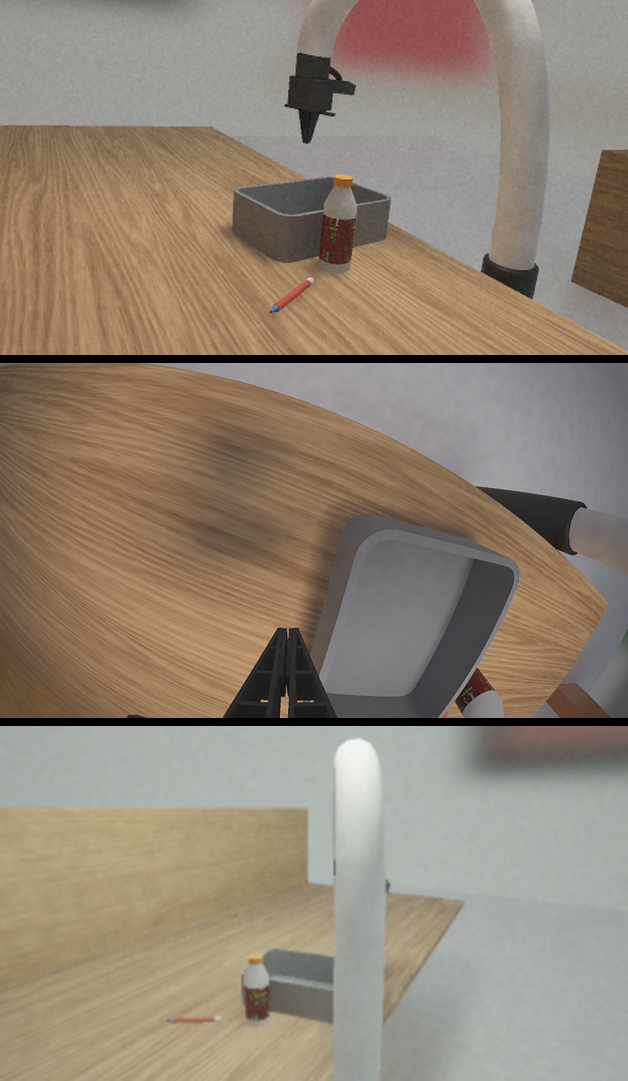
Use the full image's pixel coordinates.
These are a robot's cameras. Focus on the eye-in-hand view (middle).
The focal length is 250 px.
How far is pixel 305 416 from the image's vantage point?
0.232 metres

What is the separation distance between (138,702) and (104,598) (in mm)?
242

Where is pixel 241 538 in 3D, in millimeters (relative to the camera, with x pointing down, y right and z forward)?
(-3, -77, 262)

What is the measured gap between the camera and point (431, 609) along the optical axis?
28.4 cm

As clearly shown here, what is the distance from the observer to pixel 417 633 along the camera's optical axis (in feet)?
0.960

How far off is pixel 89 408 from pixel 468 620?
1.865 ft

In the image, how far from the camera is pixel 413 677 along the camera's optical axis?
0.313 metres

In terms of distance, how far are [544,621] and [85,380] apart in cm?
84.8

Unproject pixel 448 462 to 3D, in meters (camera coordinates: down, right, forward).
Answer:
(-0.306, 0.524, 0.862)

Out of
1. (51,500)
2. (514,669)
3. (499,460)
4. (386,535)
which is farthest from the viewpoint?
(499,460)

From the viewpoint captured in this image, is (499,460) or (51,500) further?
(499,460)

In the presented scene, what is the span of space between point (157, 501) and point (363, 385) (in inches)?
32.81

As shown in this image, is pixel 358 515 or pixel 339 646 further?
pixel 339 646

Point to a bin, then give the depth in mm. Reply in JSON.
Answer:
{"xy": [407, 618], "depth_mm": 286}

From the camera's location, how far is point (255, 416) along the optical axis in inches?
9.09

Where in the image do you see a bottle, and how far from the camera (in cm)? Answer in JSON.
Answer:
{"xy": [479, 698], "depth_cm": 21.6}

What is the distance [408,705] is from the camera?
303 mm

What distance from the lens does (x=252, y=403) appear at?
0.746 feet

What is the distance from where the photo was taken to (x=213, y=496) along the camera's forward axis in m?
0.250
